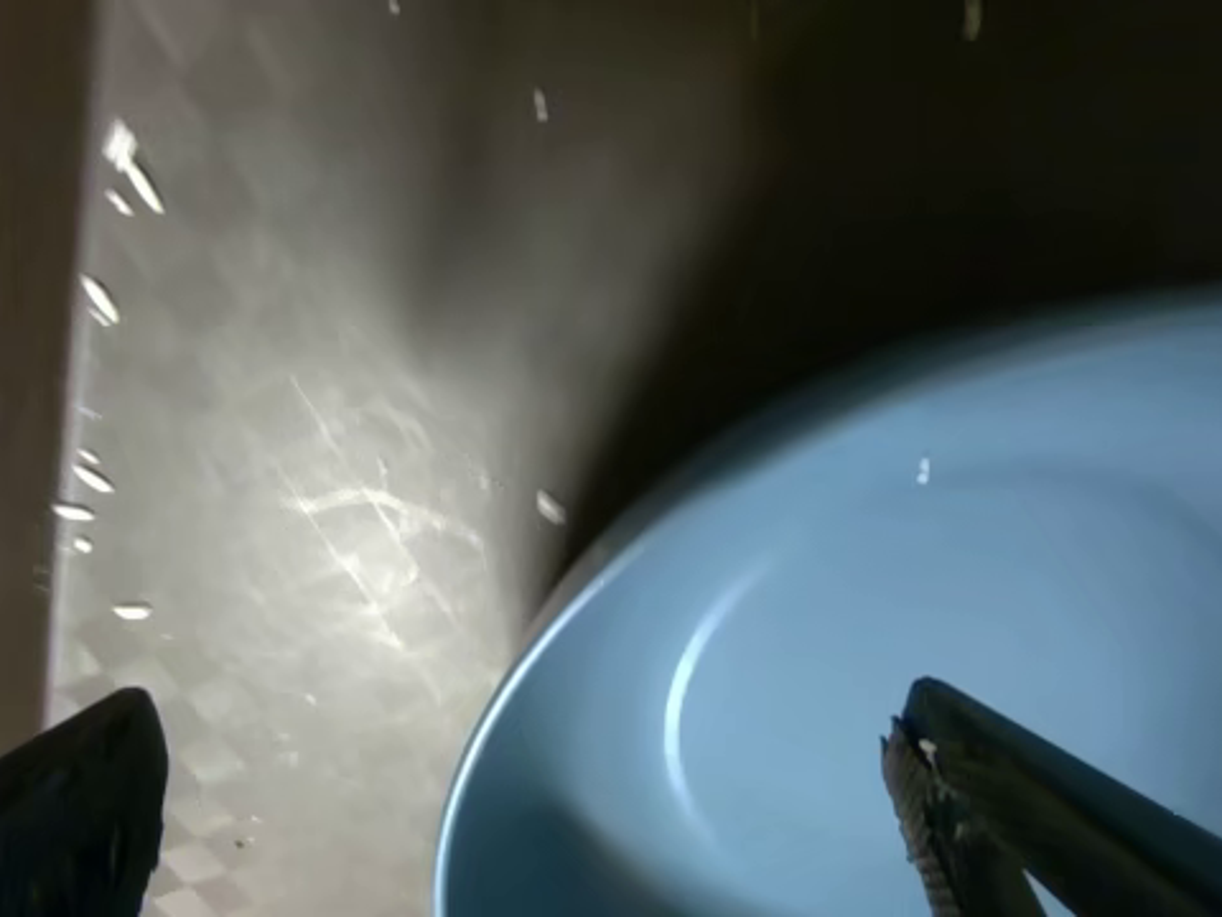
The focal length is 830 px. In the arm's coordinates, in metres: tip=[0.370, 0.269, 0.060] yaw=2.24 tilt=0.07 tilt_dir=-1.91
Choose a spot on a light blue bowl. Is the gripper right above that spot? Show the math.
Light blue bowl: pixel (1034, 531)
Going straight down, the gripper lands at: (528, 511)
Error right in the image: about 0.091 m
Error up in the image: about 0.001 m
Image right, in the arm's axes = (cos(yaw), sin(yaw)) = (cos(2.24), sin(2.24)) = (-0.620, 0.784)
Image up, in the arm's axes = (-sin(yaw), cos(yaw)) = (-0.784, -0.620)
Move = error right * image right + error up * image up = 0.091 * (-0.620, 0.784) + 0.001 * (-0.784, -0.620) = (-0.057, 0.071) m
Target = tip + move = (0.370, 0.269) + (-0.057, 0.071) = (0.313, 0.340) m
Length of the move = sqrt((-0.057)^2 + 0.071^2) = 0.091 m
Lined up (within 0.02 m)? 0.091 >= 0.02, so no
